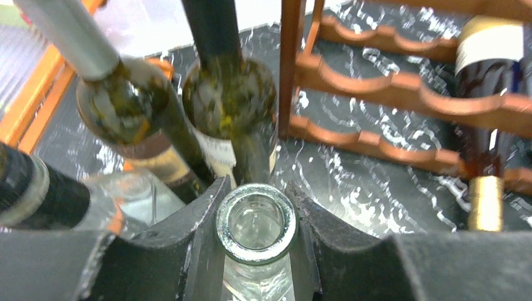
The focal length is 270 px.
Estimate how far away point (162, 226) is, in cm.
8.2
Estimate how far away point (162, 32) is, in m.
0.49
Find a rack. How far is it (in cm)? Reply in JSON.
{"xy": [398, 91], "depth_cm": 25.7}
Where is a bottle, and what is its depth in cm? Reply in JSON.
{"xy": [229, 93], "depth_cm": 18.5}
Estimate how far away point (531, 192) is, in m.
0.34
